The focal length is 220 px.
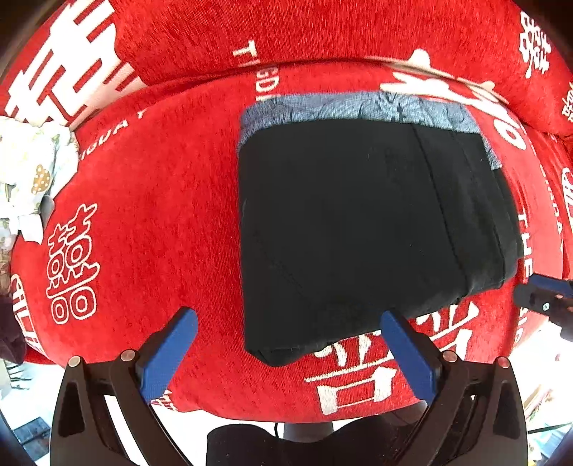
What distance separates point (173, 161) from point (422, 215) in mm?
283

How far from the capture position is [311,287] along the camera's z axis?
0.139m

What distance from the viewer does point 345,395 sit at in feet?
0.630

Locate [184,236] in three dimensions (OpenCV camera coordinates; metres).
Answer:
(-0.114, -0.007, 0.225)

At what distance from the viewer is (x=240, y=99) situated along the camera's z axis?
248 mm

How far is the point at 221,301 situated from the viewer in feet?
0.686

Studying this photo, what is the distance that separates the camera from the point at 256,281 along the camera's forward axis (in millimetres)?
145

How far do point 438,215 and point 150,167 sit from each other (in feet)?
1.087

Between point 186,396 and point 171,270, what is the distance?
167mm

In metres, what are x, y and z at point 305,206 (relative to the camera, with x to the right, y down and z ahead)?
(0.012, -0.024, 0.145)

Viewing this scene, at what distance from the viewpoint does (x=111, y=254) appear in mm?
224

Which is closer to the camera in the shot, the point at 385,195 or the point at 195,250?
the point at 385,195

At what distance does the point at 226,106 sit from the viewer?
24.9 centimetres

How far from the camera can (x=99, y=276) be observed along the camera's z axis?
8.55 inches

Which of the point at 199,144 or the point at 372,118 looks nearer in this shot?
the point at 372,118

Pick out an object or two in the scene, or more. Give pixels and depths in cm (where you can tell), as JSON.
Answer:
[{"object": "red cushion", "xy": [143, 200], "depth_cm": 23.8}, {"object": "blue-grey patterned waistband", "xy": [358, 107], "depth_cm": 14.6}, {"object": "red backrest", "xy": [322, 32]}, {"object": "pale patterned cloth", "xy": [32, 172]}]

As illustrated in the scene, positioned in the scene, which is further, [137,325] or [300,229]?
[137,325]

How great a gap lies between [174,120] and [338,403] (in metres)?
0.422
